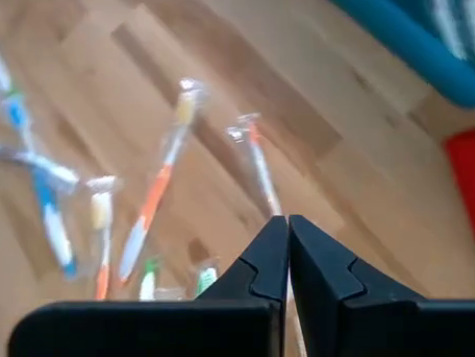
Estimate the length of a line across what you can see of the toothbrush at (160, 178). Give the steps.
True size ≈ 18.6 cm
Edge pixels: (126, 281), (194, 81)
Size in the image = sqrt((194 - 126)^2 + (281 - 81)^2) = 211 px
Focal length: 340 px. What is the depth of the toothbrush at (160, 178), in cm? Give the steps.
Distance = focal length * true size / size in the image = 340 * 18.6 / 211 = 30.0 cm
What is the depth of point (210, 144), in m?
0.288
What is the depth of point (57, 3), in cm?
34.6
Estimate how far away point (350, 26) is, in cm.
26.6
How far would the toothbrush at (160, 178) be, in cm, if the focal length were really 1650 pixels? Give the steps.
Distance = focal length * true size / size in the image = 1650 * 18.6 / 211 = 145.5 cm
